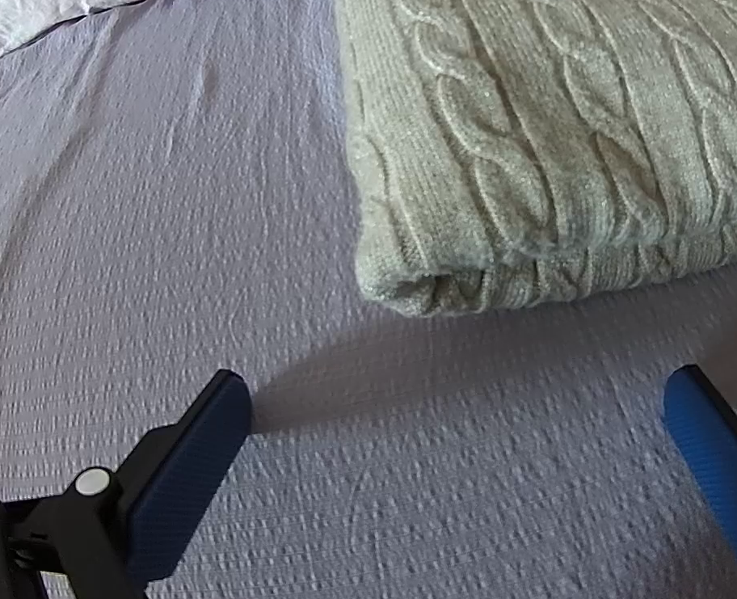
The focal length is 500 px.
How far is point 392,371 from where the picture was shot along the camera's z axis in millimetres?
131

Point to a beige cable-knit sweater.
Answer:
[625,99]

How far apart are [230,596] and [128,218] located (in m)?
0.13

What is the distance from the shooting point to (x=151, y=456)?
3.51 inches

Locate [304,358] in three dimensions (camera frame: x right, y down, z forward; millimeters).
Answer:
(-18, 16, 136)

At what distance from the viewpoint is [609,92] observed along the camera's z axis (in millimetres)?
106

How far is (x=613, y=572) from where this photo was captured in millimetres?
98

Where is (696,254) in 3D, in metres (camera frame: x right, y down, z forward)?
(0.093, -0.012, 0.120)

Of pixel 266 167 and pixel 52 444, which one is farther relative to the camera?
pixel 266 167

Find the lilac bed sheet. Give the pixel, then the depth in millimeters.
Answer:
[139, 196], 172 millimeters

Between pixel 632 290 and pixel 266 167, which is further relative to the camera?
pixel 266 167

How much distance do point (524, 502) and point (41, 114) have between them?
0.28 meters

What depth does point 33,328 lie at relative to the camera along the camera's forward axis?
15.2 centimetres

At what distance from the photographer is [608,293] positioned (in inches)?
5.25

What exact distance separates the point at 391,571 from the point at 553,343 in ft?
0.24

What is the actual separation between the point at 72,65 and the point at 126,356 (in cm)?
20.6

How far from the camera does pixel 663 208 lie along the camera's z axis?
0.338 ft

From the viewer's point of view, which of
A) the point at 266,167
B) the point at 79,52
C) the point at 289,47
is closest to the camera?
the point at 266,167

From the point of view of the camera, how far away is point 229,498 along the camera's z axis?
0.392 feet
